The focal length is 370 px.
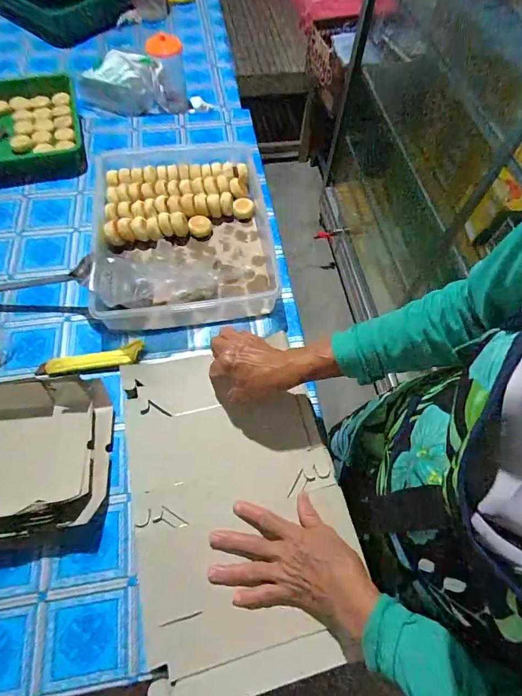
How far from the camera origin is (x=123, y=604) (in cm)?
41.8

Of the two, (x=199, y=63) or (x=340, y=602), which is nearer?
(x=340, y=602)

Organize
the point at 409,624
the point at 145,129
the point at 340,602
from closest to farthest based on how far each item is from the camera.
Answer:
the point at 409,624, the point at 340,602, the point at 145,129

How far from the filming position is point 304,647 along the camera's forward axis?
0.397 m

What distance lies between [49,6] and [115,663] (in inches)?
62.46

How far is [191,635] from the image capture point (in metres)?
0.399

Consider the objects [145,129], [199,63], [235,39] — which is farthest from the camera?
[235,39]

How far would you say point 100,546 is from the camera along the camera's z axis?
1.471 ft

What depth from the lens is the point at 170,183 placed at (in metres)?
0.670

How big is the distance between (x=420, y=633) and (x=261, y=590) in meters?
0.167

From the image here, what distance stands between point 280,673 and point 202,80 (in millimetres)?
1191

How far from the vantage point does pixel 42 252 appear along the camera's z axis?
64.6 cm

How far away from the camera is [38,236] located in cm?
66.3

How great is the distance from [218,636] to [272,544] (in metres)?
0.106

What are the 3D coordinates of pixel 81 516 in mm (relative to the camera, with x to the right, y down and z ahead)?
(-203, 192, 424)

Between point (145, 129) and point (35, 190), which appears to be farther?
point (145, 129)

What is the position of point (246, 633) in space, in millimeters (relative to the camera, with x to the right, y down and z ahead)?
(-15, 310, 404)

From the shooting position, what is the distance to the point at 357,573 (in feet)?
1.247

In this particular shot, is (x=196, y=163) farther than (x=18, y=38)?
No

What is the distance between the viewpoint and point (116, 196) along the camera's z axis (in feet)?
2.168

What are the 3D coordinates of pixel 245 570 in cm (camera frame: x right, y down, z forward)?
(-1.7, 25.2, 42.3)

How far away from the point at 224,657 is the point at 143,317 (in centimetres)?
41.4
